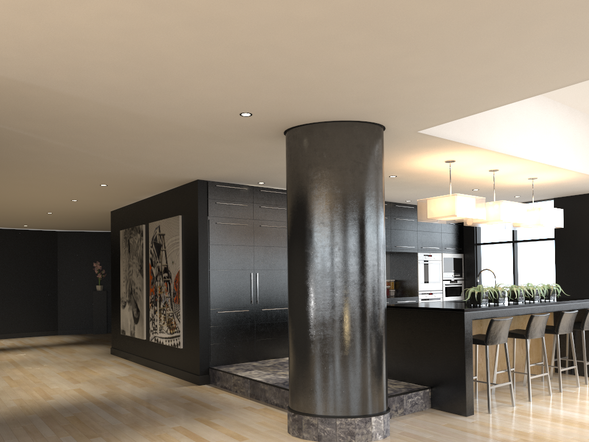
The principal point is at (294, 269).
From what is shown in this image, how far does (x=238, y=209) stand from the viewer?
23.3ft

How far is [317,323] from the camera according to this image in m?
4.36

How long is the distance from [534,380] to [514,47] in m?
5.03

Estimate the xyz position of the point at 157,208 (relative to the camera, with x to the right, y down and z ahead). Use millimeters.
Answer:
(-2131, -957, 7888)

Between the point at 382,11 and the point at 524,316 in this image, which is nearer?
the point at 382,11

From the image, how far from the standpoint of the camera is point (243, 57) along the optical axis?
3074 mm

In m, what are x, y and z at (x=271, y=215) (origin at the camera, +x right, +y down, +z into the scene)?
(-0.34, -0.79, 7.44)

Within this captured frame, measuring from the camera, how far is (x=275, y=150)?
209 inches

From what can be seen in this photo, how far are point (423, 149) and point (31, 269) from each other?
11.1 m

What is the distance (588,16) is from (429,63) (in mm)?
874

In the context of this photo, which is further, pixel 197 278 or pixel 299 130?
pixel 197 278

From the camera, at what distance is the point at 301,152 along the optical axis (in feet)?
14.6

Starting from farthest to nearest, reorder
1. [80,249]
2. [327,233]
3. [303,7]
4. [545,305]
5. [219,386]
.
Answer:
[80,249]
[219,386]
[545,305]
[327,233]
[303,7]

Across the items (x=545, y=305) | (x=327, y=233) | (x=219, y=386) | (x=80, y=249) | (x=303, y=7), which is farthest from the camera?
(x=80, y=249)

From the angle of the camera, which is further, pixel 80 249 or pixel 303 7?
pixel 80 249

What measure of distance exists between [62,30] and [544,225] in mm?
6018

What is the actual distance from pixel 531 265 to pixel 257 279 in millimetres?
5233

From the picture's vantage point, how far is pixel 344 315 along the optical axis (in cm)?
431

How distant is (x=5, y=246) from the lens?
12.6 meters

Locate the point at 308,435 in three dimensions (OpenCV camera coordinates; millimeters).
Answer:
(117, 1427, 4377)

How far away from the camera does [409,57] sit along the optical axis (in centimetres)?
311

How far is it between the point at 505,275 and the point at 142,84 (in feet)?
26.5

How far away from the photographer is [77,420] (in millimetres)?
5099
